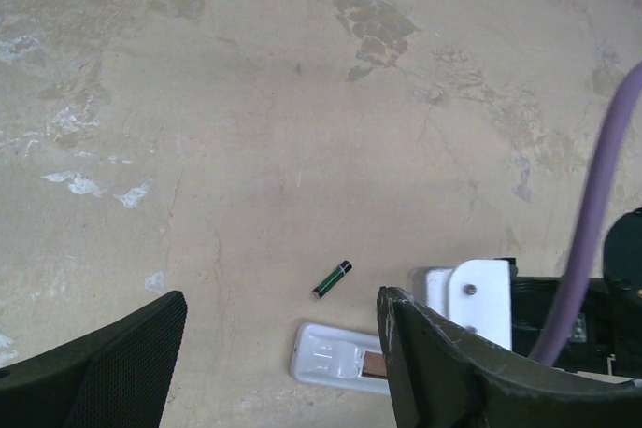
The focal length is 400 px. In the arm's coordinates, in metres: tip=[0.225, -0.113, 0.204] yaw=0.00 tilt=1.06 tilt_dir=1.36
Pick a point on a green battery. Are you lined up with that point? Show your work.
Green battery: at (344, 266)
Where the gripper would land if lowered vertically: (210, 297)
Gap right in the image ≈ 0.117 m
Gap up in the image ≈ 0.029 m
Image right, in the arm's axes = (cos(yaw), sin(yaw)) = (cos(0.00), sin(0.00)) = (1.000, 0.000)
Image up, in the arm's axes = (-sin(yaw), cos(yaw)) = (0.000, 1.000)
Move = gap right × image right + gap up × image up = 0.117 × (1.000, 0.000) + 0.029 × (0.000, 1.000) = (0.117, 0.029) m
New position = tip + move = (0.225, -0.113) + (0.117, 0.029) = (0.342, -0.084) m
Distance to move = √(0.117² + 0.029²) = 0.121 m
Lined up (within 0.02 m)? 0.121 ≥ 0.02, so no
